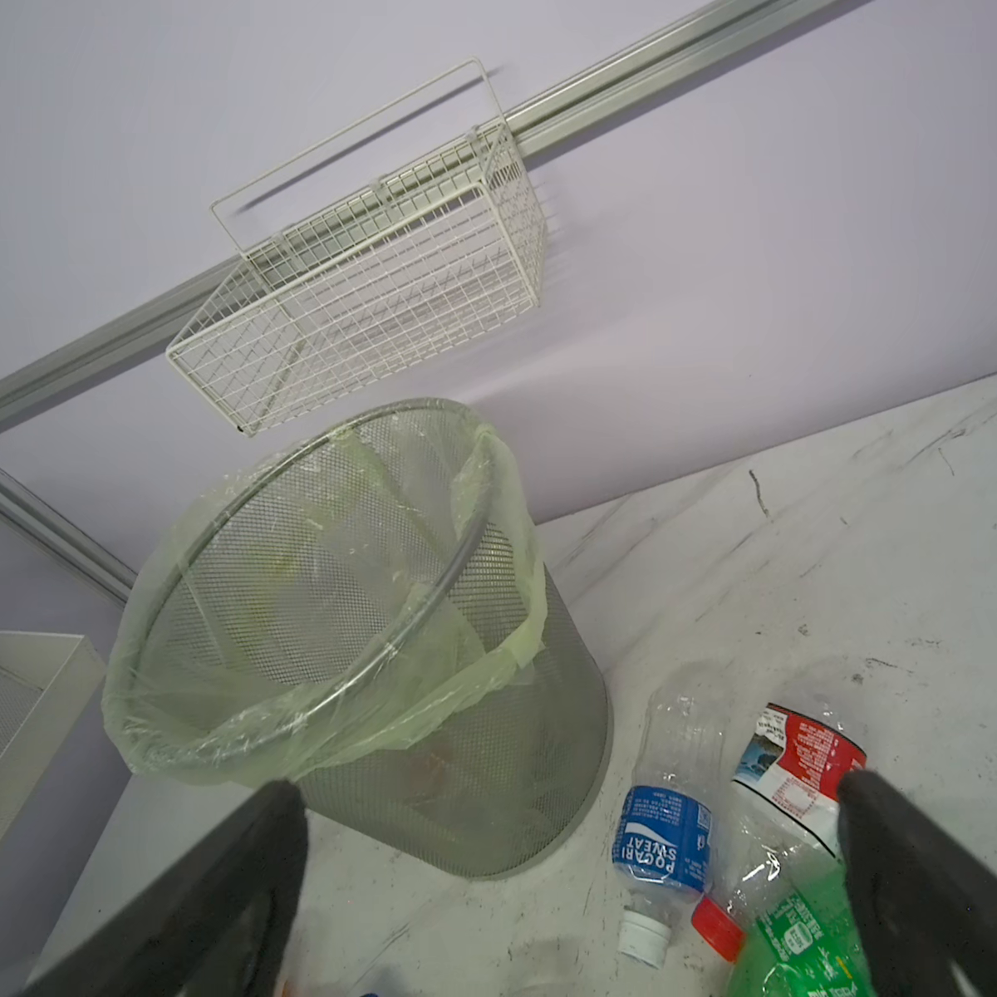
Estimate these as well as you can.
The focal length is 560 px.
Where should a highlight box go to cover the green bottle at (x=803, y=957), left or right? right
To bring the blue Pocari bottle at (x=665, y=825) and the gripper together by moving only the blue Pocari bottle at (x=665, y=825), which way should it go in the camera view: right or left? left
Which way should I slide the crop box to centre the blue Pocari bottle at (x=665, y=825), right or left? right
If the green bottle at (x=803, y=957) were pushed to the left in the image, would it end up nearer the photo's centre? yes
